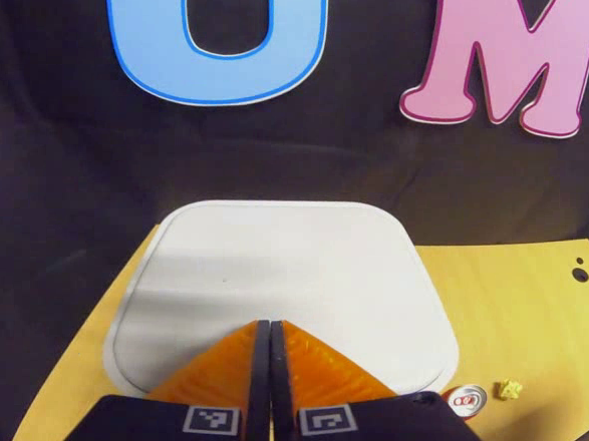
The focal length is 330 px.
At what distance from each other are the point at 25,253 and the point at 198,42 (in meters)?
0.583

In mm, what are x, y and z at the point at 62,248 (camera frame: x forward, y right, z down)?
(575, -506, 89)

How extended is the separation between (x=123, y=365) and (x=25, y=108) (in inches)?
20.90

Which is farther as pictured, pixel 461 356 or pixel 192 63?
pixel 461 356

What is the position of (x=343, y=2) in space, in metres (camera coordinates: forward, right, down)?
(0.301, 0.067, -0.296)

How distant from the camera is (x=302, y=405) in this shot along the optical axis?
0.089 metres

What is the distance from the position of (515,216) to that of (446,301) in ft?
0.818

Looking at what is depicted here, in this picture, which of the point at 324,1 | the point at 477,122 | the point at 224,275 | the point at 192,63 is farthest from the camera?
the point at 477,122

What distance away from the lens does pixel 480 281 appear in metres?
0.572

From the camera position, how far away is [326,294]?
21.2 cm

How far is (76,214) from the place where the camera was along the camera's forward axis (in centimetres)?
56.5

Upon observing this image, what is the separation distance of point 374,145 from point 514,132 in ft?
0.803

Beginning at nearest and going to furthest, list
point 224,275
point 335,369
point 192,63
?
point 335,369 → point 224,275 → point 192,63

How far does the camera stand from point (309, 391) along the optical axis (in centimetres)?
9.8

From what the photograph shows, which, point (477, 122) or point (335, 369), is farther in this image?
point (477, 122)

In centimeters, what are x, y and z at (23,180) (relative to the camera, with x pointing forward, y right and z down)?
(45.2, -52.0, -6.5)

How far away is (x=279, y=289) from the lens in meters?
0.214

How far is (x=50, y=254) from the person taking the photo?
54.9 centimetres

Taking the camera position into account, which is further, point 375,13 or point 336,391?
point 375,13

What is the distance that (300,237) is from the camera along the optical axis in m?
0.265

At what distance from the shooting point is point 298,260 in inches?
9.49

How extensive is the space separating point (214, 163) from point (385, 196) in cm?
29.5

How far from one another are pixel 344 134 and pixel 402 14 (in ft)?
0.701
